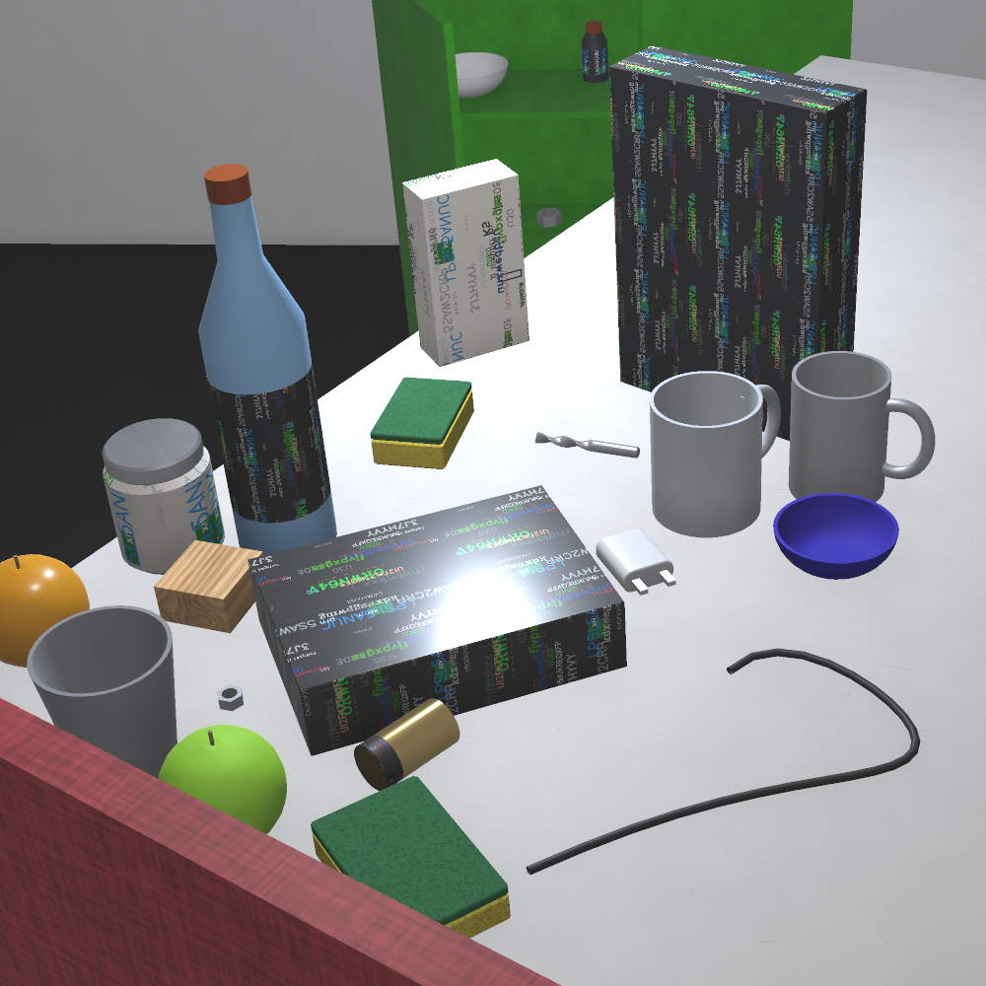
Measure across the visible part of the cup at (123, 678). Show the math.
Physical size: about 9.6 cm
Edge pixels: (40, 636), (175, 705)
Size in the image = sqrt((175 - 40)^2 + (705 - 636)^2) = 152 px
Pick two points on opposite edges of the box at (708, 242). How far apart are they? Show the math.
Physical size: about 20.3 cm
Edge pixels: (615, 238), (857, 250)
Size in the image = sqrt((857 - 615)^2 + (250 - 238)^2) = 242 px
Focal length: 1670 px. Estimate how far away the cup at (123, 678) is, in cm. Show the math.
Distance = focal length * physical size / size in the image = 1670 * 9.6 / 152 = 105.5 cm
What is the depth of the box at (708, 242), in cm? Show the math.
Distance = focal length * physical size / size in the image = 1670 * 20.3 / 242 = 140.1 cm
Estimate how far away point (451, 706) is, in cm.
109.9
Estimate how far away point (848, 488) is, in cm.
125.7
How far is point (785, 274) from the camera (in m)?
1.280
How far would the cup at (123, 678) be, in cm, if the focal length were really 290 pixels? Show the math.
Distance = focal length * physical size / size in the image = 290 * 9.6 / 152 = 18.3 cm
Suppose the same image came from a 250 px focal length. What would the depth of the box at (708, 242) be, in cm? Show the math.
Distance = focal length * physical size / size in the image = 250 * 20.3 / 242 = 21.0 cm
